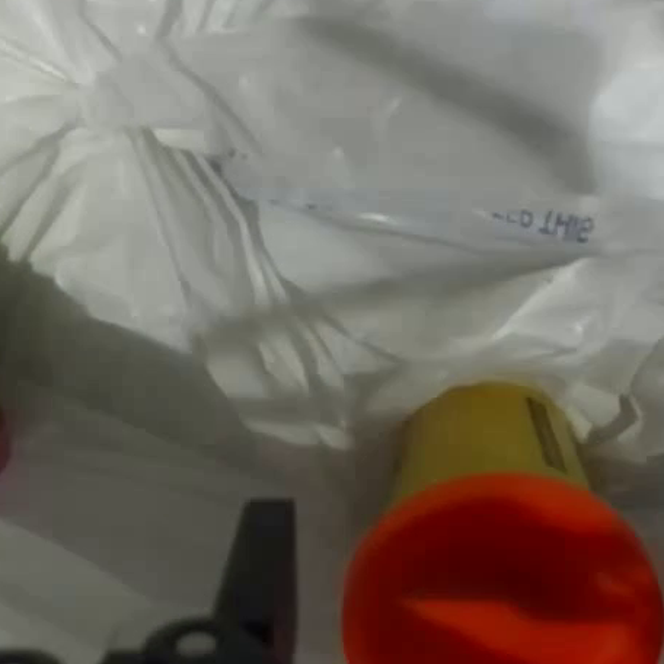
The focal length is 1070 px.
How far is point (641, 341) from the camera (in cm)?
19.5
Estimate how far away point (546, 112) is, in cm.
18.0
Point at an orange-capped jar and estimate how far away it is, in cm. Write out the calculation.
Position in the image: (501, 606)
Endpoints: (377, 521), (662, 638)
Size in the image = sqrt((662 - 377)**2 + (638 - 521)**2) = 308 px
Actual size ~ 4.7 cm
Depth = focal length * actual size / size in the image = 1070 * 4.7 / 308 = 16.3 cm
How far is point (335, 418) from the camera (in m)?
0.206
